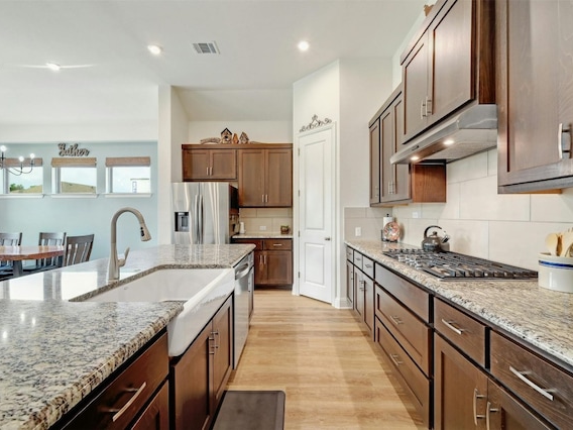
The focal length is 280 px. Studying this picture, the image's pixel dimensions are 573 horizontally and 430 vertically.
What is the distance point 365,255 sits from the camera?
2.59m

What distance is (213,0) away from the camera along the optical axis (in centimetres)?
281

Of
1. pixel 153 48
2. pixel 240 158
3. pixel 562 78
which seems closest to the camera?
pixel 562 78

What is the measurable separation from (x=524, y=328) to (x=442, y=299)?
0.49 metres

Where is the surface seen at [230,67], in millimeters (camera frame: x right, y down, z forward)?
(-795, -2094, 4031)

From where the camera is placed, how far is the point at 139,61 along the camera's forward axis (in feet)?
12.7

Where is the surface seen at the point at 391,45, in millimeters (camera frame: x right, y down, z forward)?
(1294, -2077, 3496)

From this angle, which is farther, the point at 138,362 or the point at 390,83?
the point at 390,83

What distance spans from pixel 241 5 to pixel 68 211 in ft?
17.8

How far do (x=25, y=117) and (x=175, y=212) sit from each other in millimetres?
4020

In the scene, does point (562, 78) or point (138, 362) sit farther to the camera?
point (562, 78)

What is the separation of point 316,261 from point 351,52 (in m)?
2.80

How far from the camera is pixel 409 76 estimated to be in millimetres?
2205

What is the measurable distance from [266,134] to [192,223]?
2229mm

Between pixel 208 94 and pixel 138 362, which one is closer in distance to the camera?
pixel 138 362

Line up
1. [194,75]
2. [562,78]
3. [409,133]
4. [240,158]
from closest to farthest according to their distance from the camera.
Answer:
[562,78], [409,133], [194,75], [240,158]

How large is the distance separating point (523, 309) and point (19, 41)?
17.1 feet

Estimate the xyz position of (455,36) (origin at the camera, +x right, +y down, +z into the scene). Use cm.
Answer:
(92, -97, 154)

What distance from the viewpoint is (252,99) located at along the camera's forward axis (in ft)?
16.1

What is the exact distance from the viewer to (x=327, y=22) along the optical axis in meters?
3.09

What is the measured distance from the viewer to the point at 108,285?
128cm

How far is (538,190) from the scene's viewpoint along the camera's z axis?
1.08m

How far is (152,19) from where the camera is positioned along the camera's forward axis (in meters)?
3.07
